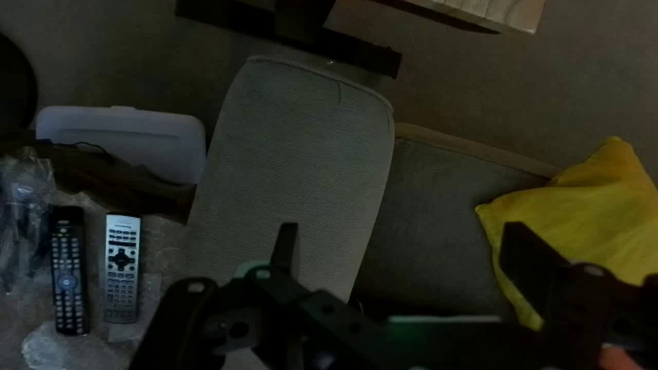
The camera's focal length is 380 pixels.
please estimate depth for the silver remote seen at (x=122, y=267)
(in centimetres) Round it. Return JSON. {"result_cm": 60}
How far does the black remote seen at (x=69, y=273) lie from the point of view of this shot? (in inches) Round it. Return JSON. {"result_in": 23}
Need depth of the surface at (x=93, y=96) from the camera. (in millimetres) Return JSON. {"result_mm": 1064}
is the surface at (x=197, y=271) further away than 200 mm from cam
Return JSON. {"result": true}
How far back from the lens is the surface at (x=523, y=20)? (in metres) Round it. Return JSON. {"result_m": 0.57}
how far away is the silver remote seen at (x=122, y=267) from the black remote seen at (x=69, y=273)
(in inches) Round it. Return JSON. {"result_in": 3}
